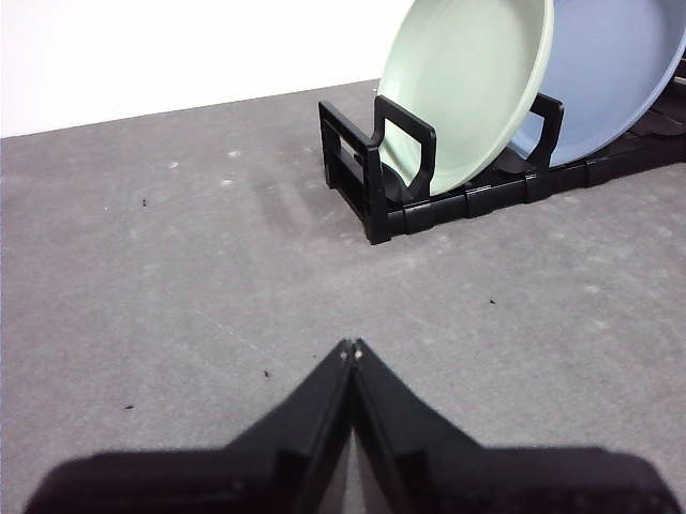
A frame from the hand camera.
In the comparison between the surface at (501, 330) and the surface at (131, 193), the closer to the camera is the surface at (501, 330).
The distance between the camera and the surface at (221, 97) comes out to 27.3 inches.
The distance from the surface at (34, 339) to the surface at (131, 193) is 7.8 inches.
